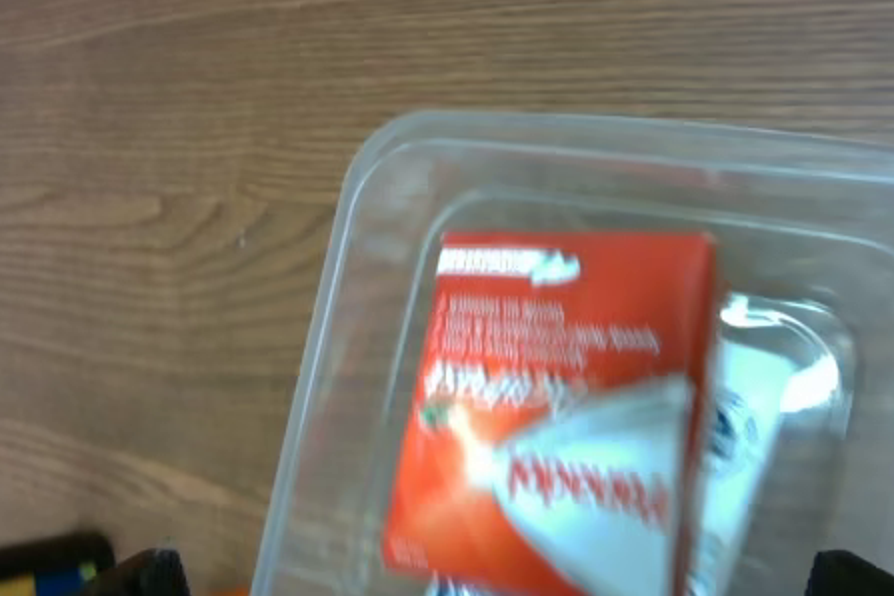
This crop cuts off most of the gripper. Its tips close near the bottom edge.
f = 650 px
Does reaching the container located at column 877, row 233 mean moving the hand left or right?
Hmm, right.
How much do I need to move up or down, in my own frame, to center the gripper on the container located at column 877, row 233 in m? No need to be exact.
Offset is 0.02 meters up.
